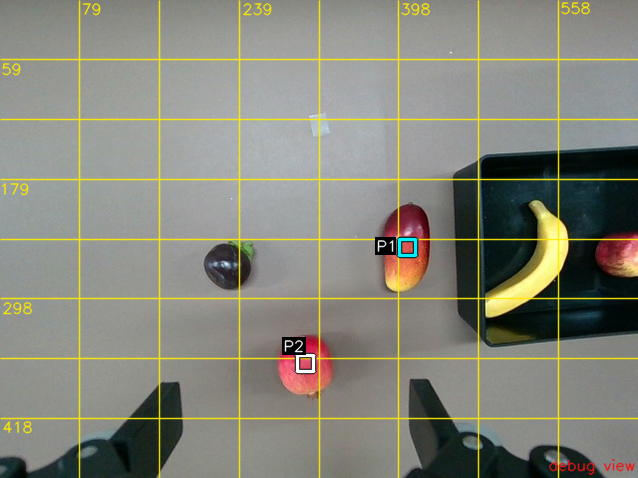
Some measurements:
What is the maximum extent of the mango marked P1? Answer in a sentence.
The true length of the mango marked P1, not its pixel size, is 11.8 centimeters.
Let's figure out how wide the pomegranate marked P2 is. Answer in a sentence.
From the image, the width of the pomegranate marked P2 is estimated at 7.5 centimeters.
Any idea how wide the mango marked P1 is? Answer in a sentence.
A grasp on the mango marked P1 requires a jaw opening of about 6.1 centimeters.
